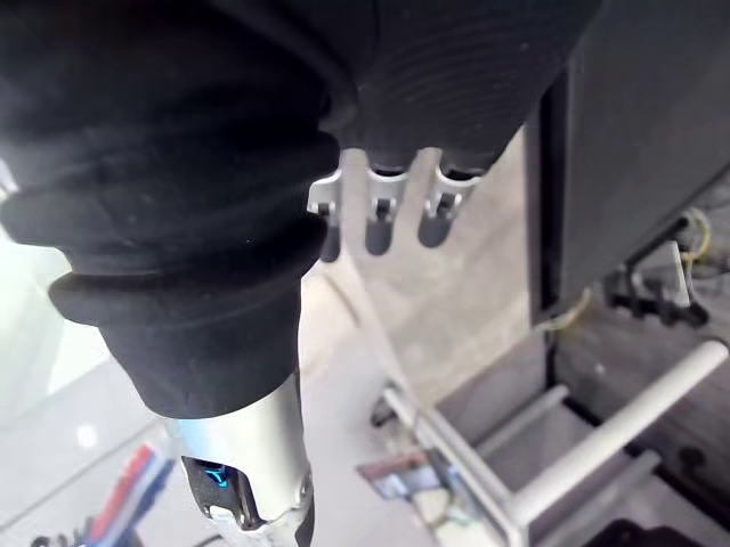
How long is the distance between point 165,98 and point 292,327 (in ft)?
0.160

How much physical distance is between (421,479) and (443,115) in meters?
1.132

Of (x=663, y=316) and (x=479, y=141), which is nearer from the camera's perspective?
(x=479, y=141)

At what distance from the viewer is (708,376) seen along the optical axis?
884 mm

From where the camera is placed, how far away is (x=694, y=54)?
236mm

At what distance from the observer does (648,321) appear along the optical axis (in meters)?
0.952

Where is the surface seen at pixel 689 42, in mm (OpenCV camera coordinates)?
(232, -169, 228)

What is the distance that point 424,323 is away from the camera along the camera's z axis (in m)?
0.258

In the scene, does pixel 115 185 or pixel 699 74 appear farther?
pixel 699 74

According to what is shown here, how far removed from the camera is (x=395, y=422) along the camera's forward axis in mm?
1046

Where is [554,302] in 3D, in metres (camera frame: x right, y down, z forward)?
(0.184, 0.014, 0.314)

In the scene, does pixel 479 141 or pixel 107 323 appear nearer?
pixel 107 323

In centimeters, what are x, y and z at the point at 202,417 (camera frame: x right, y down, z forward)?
(-3.2, 2.8, 7.4)

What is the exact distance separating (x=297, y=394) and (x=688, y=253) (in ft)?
3.230

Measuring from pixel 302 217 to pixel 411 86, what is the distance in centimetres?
3.2

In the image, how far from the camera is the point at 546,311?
0.316m

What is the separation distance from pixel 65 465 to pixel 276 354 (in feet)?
3.232

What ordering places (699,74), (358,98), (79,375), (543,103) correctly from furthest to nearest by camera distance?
(79,375) → (699,74) → (543,103) → (358,98)

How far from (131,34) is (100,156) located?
0.014 m

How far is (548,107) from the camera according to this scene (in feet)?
0.651

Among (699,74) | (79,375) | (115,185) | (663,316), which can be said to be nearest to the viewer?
(115,185)

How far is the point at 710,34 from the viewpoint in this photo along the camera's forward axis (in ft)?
0.769

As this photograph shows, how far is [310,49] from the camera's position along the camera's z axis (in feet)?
0.157
